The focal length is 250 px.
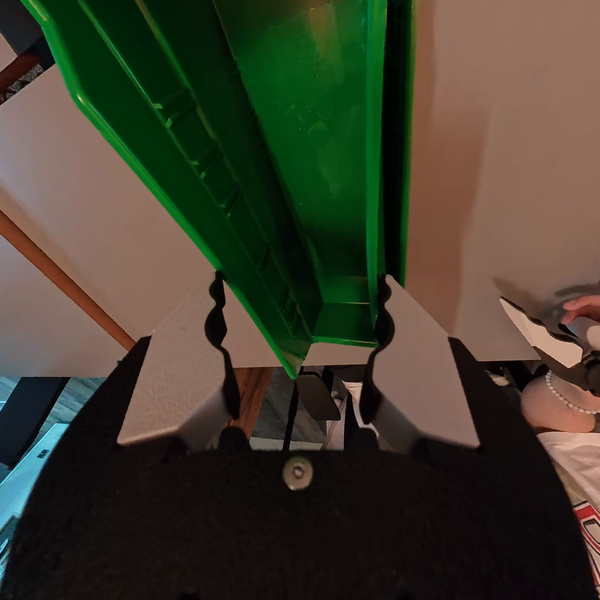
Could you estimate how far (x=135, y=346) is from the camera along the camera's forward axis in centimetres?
8.4

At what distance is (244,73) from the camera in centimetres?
14.6

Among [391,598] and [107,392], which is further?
[107,392]

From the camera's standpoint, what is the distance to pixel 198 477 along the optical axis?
1.94 inches

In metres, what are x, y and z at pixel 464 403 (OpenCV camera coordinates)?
(0.044, 0.028, 0.067)

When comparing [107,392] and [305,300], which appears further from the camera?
[305,300]

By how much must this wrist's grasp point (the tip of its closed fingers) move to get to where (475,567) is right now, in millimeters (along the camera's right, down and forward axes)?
(27, 56, -114)

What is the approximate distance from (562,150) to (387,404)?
350 millimetres

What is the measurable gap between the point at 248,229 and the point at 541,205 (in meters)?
0.336

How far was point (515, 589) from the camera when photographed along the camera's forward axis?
37 mm

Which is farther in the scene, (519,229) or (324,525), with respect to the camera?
(519,229)

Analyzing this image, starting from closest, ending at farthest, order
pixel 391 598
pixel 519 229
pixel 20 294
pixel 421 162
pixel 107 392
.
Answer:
1. pixel 391 598
2. pixel 107 392
3. pixel 421 162
4. pixel 519 229
5. pixel 20 294

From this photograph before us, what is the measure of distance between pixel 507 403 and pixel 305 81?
6.96 inches

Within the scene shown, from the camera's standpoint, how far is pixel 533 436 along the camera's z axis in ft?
0.198

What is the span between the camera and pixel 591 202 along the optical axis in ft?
0.900

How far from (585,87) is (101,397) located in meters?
0.404

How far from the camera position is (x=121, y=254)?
0.470m

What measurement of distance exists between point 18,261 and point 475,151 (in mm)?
792

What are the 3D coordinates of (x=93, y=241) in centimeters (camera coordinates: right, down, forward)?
(-38.1, -10.8, 46.4)

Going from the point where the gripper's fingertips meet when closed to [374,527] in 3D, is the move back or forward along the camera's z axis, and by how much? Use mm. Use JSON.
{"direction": "back", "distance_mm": 109}

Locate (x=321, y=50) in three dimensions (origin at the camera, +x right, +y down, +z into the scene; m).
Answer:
(0.011, -0.130, 0.131)

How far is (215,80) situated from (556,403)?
59.6 centimetres

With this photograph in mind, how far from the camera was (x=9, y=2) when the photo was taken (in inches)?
10.49

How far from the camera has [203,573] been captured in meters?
0.038

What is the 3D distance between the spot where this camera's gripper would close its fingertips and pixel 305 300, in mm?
96

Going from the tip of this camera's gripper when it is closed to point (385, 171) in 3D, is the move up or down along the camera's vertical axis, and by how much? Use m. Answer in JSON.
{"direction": "up", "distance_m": 0.068}

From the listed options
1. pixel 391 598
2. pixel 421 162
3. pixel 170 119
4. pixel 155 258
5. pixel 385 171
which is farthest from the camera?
pixel 155 258
